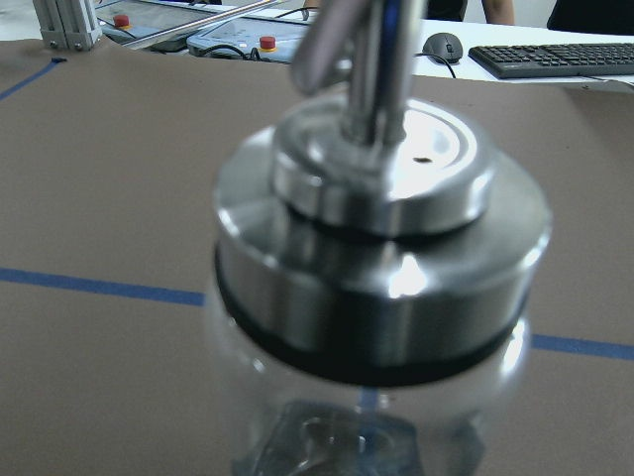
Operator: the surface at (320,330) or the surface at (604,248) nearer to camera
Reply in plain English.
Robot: The closer one is the surface at (320,330).
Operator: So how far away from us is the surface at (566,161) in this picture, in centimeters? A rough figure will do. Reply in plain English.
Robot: Looks like 42 centimetres.
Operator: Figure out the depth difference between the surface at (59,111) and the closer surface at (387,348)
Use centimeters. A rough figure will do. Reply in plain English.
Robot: 39 centimetres, approximately.
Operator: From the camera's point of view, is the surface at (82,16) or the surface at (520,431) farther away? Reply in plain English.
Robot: The surface at (82,16), by depth.
